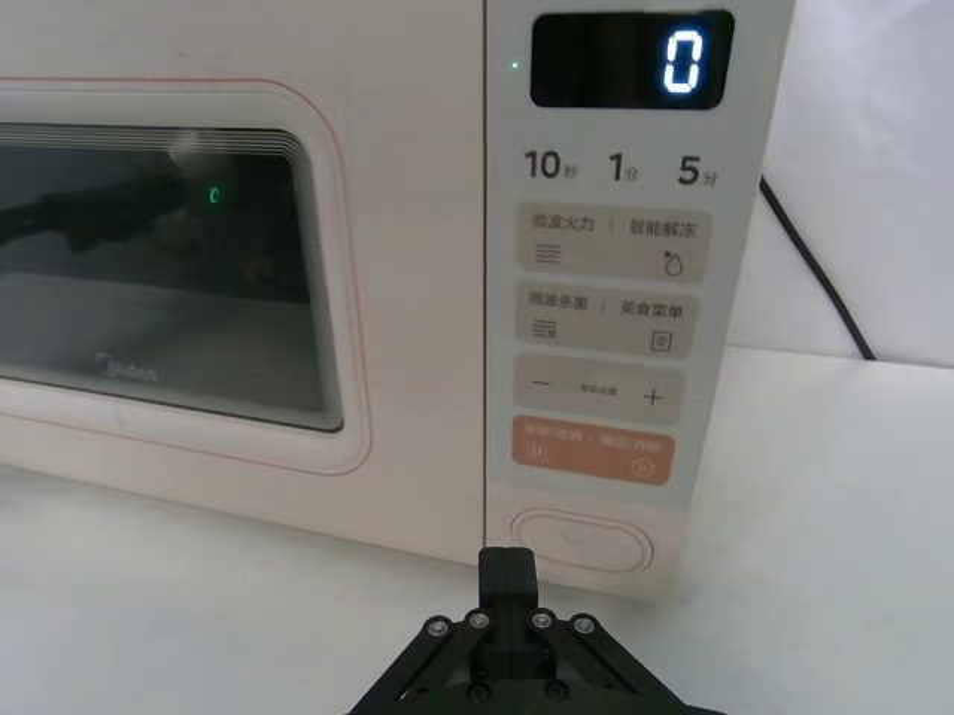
Input: Looking at this picture, how long is the button at (582, 541)? No need to be exact. Answer in a sentence.
Output: My estimate is 6 centimeters.
Input: Of the two, the display at (632, 61) and the button at (582, 541), which is closest to the camera? Tell me briefly.
Output: Should be the display.
Input: What length does the orange key at (592, 449) have? No need to be exact. Answer in a sentence.
Output: I'd guess 6 centimeters.
Input: Find the distance between the orange key at (592, 449) and the camera. No need to be exact. Tell me briefly.
Output: Close to 21 centimeters.
